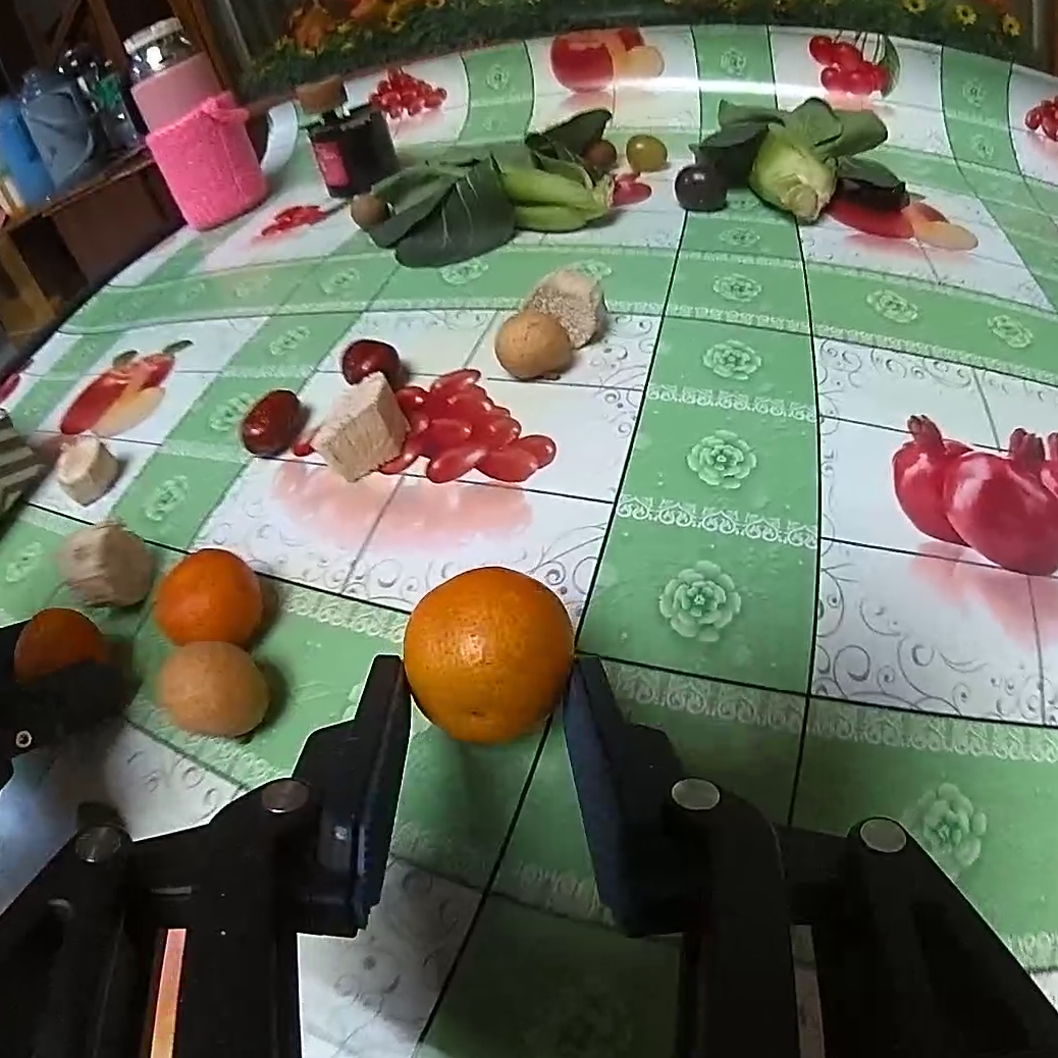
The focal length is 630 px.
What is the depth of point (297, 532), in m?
0.195
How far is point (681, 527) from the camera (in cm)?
16.4
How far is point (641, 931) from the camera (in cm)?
6.5
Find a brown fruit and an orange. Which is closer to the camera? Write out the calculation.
Brown fruit: at (212, 687), depth ≈ 13.9 cm
Orange: at (489, 637), depth ≈ 11.1 cm
Compare the depths: 11.1 < 13.9
Answer: orange
